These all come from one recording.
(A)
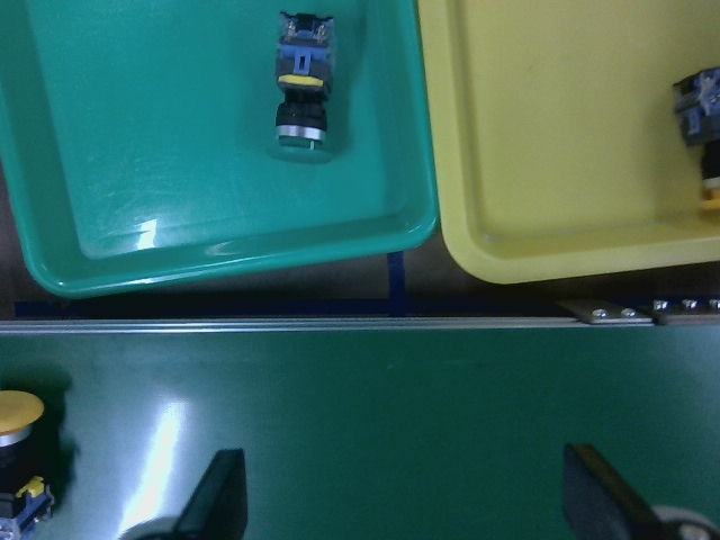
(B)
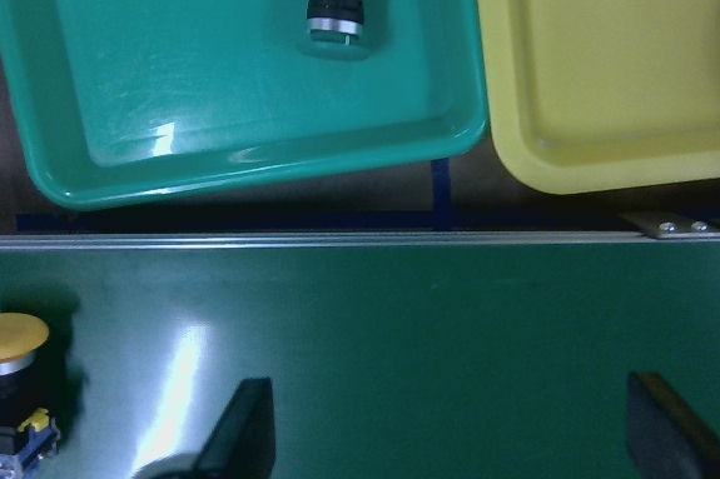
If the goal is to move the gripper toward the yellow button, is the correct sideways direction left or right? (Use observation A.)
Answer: left
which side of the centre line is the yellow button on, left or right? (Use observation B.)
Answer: left
